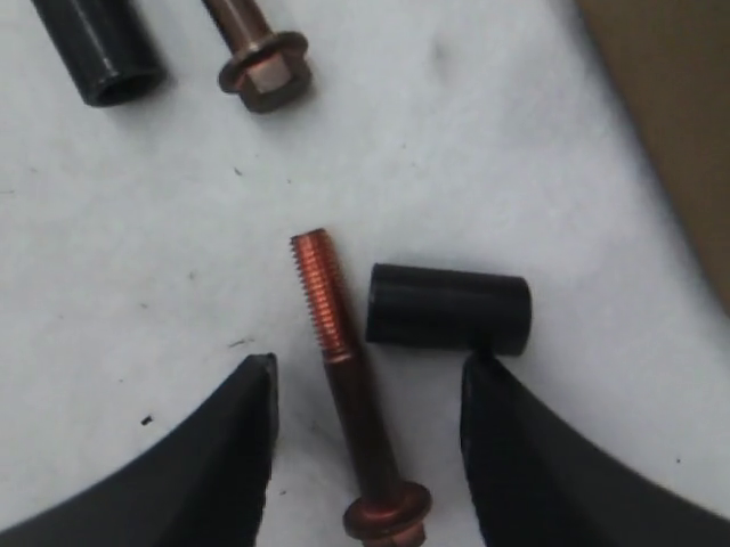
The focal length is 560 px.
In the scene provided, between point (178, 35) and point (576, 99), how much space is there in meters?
0.090

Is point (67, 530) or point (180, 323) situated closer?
point (67, 530)

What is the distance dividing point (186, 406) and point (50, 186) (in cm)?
6.1

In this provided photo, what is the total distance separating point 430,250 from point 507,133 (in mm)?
32

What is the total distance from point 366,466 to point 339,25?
3.87 inches

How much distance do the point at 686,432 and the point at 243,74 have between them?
13.0cm

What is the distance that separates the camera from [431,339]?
0.120 meters

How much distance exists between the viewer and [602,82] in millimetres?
126

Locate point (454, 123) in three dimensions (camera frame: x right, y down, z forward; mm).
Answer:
(19, -28, 127)

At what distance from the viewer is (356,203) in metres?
0.130

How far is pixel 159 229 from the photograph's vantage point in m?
0.131

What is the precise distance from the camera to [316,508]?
13.9 centimetres

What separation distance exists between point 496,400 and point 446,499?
0.054 m

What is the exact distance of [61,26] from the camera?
0.369 feet

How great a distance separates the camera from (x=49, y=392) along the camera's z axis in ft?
0.448

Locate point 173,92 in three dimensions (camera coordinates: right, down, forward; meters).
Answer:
(-0.044, -0.035, 0.128)

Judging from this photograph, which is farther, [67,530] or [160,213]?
[160,213]

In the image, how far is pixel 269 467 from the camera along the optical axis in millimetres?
115

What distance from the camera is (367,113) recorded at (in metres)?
0.127

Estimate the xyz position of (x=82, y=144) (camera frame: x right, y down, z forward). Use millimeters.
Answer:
(-66, -24, 129)
